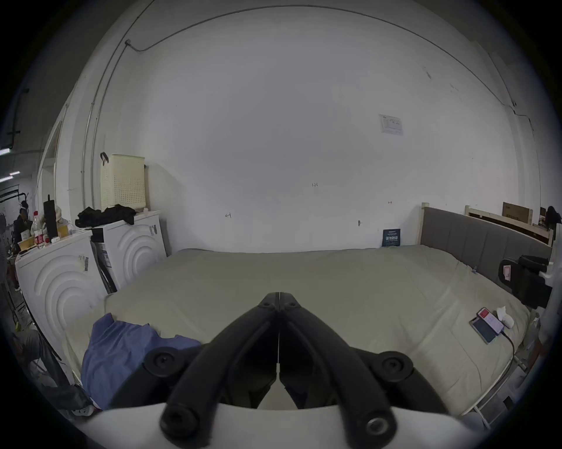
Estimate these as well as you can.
A string stretched from the spot at 187,162 to the spot at 180,221 would measure 49.9 centimeters.
Judging by eye, the spot at 279,323 is 8.7 centimeters from the camera.
The vector from the spot at 147,272 to the spot at 359,279 has a length of 122.3 centimeters.
The distance of the spot at 387,161 from the spot at 282,153 is about 81.9 centimeters.
Relative to the camera, the spot at 180,221 is deeper than the spot at 387,161 by 20.0 centimeters.
The scene depth at the spot at 187,162 is 115.5 centimeters.
The distance between the lens and the spot at 359,279 is 72.5 centimeters.
Measured from the camera, the spot at 282,153 is 110.9 centimeters away.
